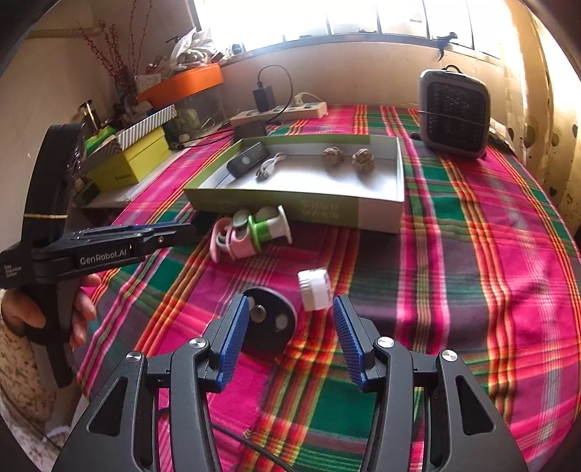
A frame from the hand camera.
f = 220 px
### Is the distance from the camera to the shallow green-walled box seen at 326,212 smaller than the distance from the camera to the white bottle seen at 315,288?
Nope

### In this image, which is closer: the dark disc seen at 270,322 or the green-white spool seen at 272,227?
The dark disc

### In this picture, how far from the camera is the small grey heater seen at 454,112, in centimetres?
21.0cm

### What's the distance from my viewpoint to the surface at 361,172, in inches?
10.1in

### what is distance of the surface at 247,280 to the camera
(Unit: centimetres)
18.2cm

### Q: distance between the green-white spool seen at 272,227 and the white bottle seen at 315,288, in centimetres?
7.1cm

